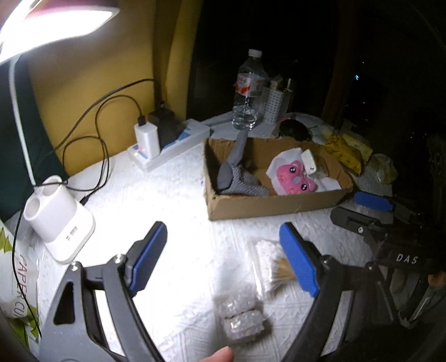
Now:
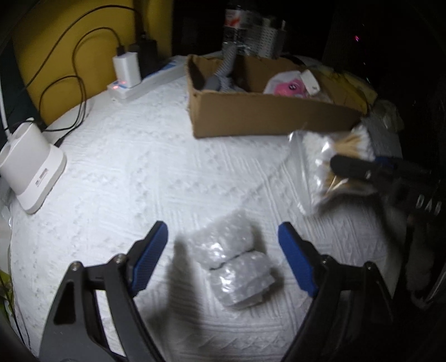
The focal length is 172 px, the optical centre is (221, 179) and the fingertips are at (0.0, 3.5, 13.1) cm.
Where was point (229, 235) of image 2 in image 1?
[240, 299]
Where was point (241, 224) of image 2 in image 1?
[248, 293]
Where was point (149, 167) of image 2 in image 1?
[173, 243]
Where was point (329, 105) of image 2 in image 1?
[320, 193]
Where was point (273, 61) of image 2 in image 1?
[278, 140]
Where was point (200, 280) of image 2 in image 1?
[214, 326]
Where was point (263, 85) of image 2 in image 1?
[267, 163]
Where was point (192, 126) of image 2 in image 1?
[207, 210]
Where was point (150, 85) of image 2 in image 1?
[168, 156]
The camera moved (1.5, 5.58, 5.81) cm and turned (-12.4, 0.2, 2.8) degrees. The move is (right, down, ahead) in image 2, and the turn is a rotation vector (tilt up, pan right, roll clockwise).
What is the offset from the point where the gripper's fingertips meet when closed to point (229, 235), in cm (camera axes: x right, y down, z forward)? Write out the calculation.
In image 1: (240, 299)
Lens distortion: too large to triangulate
Depth by eye ~ 10.9 cm
Right of the camera ~ 0.6 cm
Down from the camera ~ 3.7 cm
From the fingertips = (right, down, depth) - fingertips = (0.6, 3.7, 10.9) - (0.0, 3.5, 13.1) = (0.6, 0.2, -2.2) cm
Would closing now pinch that exact spot? yes
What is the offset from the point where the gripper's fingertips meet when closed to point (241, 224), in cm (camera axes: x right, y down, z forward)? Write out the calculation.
In image 1: (248, 293)
Lens distortion: too large to triangulate
Depth by eye ~ 11.6 cm
Right of the camera = (x - centre x) * depth / focal length = (241 - 221) * 11.6 / 172 = 1.3 cm
Down from the camera = (y - centre y) * depth / focal length = (224 - 179) * 11.6 / 172 = 3.0 cm
From the fingertips = (right, down, depth) - fingertips = (1.3, 3.0, 11.6) - (0.0, 3.5, 13.1) = (1.3, -0.5, -1.5) cm
Would closing now pinch that exact spot? yes
